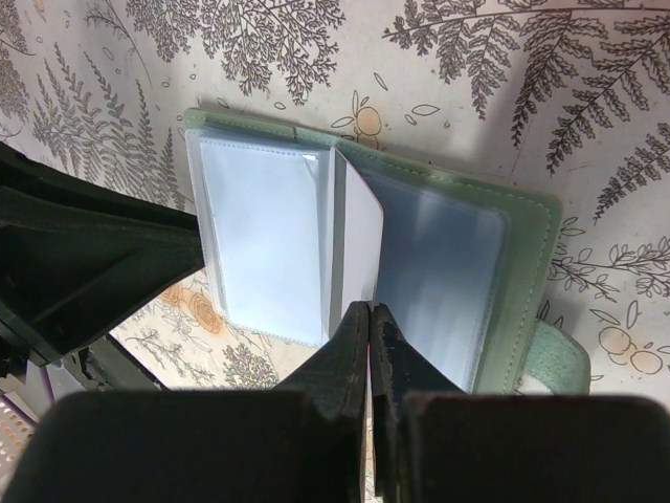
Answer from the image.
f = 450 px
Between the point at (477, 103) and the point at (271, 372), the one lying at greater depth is the point at (271, 372).
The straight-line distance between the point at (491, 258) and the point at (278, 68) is 4.1 inches.
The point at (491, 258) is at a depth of 5.5 inches.
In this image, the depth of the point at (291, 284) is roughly 7.7 inches.
